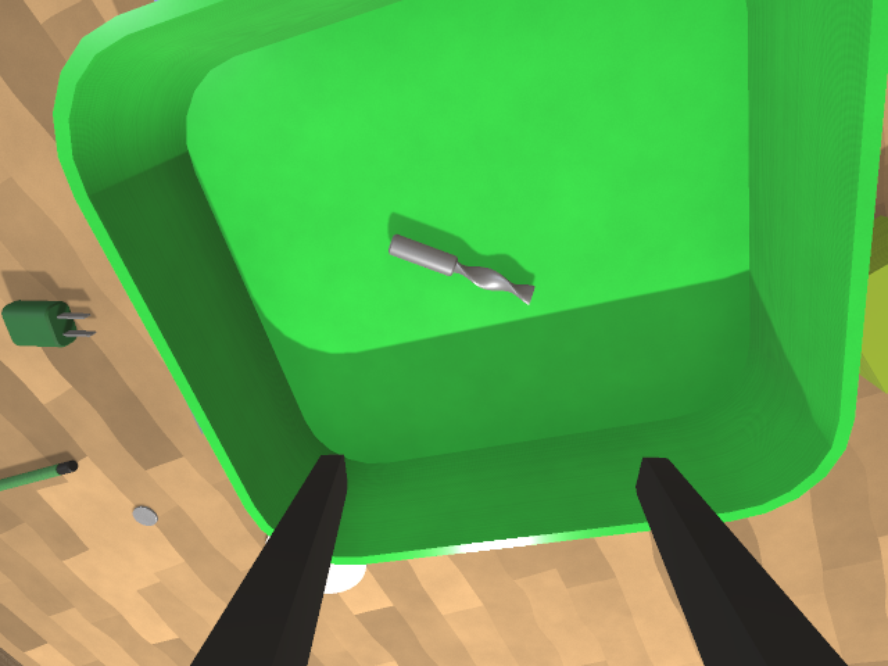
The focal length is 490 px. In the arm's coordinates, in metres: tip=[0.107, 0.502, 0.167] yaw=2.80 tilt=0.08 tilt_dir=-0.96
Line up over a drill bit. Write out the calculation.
Drill bit: at (453, 265)
Spot straight below the gripper: (489, 258)
Error right in the picture ~ -0.021 m
Error up in the picture ~ -0.001 m
Picture right, in the arm's axes = (cos(yaw), sin(yaw)) = (cos(2.80), sin(2.80)) = (-0.942, 0.335)
Picture up, in the arm's axes = (-sin(yaw), cos(yaw)) = (-0.335, -0.942)
Move = error right * picture right + error up * picture up = -0.021 * (-0.942, 0.335) + (-0.001) * (-0.335, -0.942) = (0.020, -0.006) m
Target = tip + move = (0.107, 0.502) + (0.020, -0.006) = (0.127, 0.496) m
Distance to move = sqrt(0.020**2 + (-0.006)**2) = 0.021 m
Already lined up (within 0.02 m)? 0.021 >= 0.02, so no
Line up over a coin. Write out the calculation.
Coin: at (144, 515)
Spot straight below the gripper: (489, 258)
Error right in the picture ~ -0.278 m
Error up in the picture ~ -0.225 m
Picture right, in the arm's axes = (cos(yaw), sin(yaw)) = (cos(2.80), sin(2.80)) = (-0.942, 0.335)
Picture up, in the arm's axes = (-sin(yaw), cos(yaw)) = (-0.335, -0.942)
Move = error right * picture right + error up * picture up = -0.278 * (-0.942, 0.335) + (-0.225) * (-0.335, -0.942) = (0.337, 0.119) m
Target = tip + move = (0.107, 0.502) + (0.337, 0.119) = (0.444, 0.621) m
Distance to move = sqrt(0.337**2 + 0.119**2) = 0.357 m
Already lined up (within 0.02 m)? 0.357 >= 0.02, so no
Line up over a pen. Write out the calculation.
Pen: at (38, 475)
Spot straight below the gripper: (489, 258)
Error right in the picture ~ -0.350 m
Error up in the picture ~ -0.182 m
Picture right, in the arm's axes = (cos(yaw), sin(yaw)) = (cos(2.80), sin(2.80)) = (-0.942, 0.335)
Picture up, in the arm's axes = (-sin(yaw), cos(yaw)) = (-0.335, -0.942)
Move = error right * picture right + error up * picture up = -0.350 * (-0.942, 0.335) + (-0.182) * (-0.335, -0.942) = (0.391, 0.054) m
Target = tip + move = (0.107, 0.502) + (0.391, 0.054) = (0.498, 0.556) m
Distance to move = sqrt(0.391**2 + 0.054**2) = 0.395 m
Already lined up (within 0.02 m)? 0.395 >= 0.02, so no
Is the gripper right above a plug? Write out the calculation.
Plug: at (42, 323)
Spot straight below the gripper: (489, 258)
Error right in the picture ~ -0.285 m
Error up in the picture ~ -0.044 m
Picture right, in the arm's axes = (cos(yaw), sin(yaw)) = (cos(2.80), sin(2.80)) = (-0.942, 0.335)
Picture up, in the arm's axes = (-sin(yaw), cos(yaw)) = (-0.335, -0.942)
Move = error right * picture right + error up * picture up = -0.285 * (-0.942, 0.335) + (-0.044) * (-0.335, -0.942) = (0.283, -0.054) m
Target = tip + move = (0.107, 0.502) + (0.283, -0.054) = (0.390, 0.448) m
Distance to move = sqrt(0.283**2 + (-0.054)**2) = 0.288 m
Lined up (within 0.02 m)? 0.288 >= 0.02, so no
